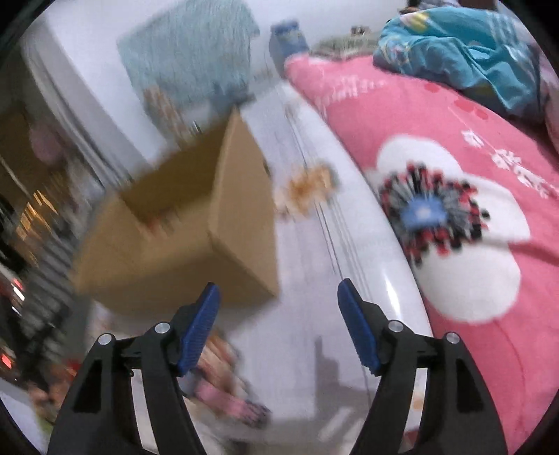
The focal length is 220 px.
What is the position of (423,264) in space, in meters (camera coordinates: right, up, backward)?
(0.126, -0.028, -0.151)

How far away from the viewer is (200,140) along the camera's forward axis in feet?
0.966

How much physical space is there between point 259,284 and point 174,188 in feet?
0.900

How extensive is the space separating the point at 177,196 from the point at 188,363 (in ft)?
1.178

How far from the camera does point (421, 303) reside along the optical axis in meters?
0.137

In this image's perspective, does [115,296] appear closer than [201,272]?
No

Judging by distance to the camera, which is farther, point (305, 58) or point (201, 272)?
point (305, 58)

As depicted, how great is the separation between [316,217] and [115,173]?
206.6 cm

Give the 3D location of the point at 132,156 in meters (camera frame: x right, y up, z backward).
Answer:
(-1.289, 0.668, -1.523)

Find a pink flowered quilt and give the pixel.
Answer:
(489, 344)

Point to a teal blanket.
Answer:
[464,49]

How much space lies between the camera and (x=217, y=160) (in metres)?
0.323

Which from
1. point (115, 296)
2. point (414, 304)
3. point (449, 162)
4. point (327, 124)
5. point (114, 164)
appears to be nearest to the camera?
point (414, 304)

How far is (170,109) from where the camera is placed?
1629 mm

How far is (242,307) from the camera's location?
0.706 feet

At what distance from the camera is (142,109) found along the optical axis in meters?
1.599

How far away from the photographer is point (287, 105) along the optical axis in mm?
436

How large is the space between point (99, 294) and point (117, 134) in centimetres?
182.0

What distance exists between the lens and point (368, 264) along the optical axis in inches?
6.83
